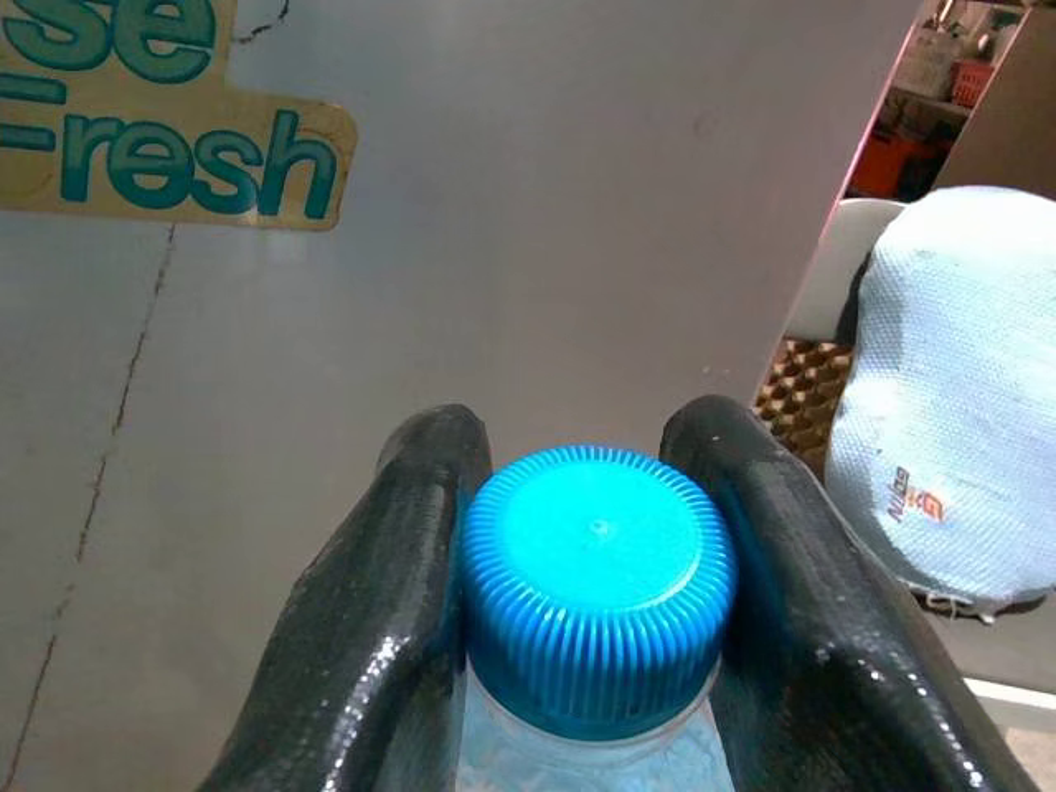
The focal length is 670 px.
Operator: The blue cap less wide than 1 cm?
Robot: No
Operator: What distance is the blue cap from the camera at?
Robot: The blue cap sits about 6.8 cm away.
